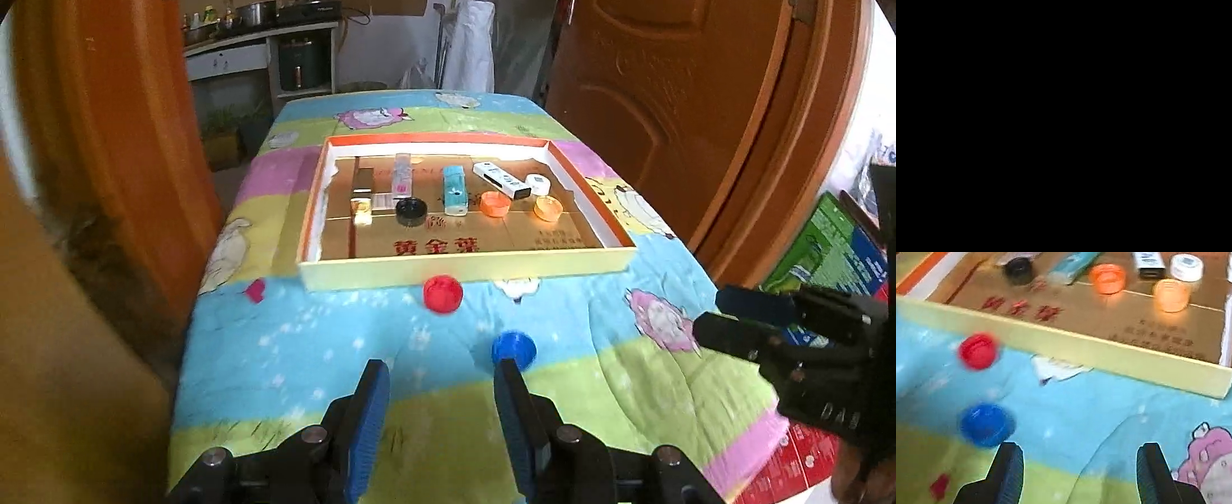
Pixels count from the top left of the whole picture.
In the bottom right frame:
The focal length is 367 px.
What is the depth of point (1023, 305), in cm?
32.4
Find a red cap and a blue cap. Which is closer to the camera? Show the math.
Red cap: pixel (978, 350), depth ~ 28.1 cm
Blue cap: pixel (986, 423), depth ~ 23.9 cm
Depths: 23.9 < 28.1
Closer to the camera: blue cap
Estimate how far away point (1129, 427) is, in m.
0.236
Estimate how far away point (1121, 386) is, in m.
0.258
